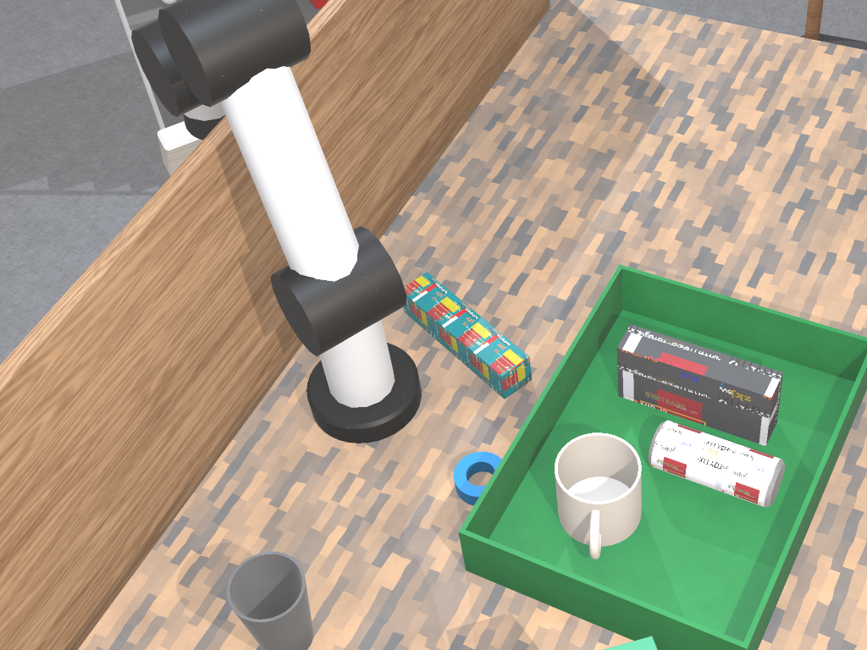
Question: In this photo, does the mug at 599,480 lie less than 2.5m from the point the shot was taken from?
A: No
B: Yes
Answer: B: Yes

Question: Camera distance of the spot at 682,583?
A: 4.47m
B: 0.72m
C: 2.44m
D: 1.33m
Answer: D: 1.33m

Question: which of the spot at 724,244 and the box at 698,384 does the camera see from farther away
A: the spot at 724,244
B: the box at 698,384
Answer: A: the spot at 724,244

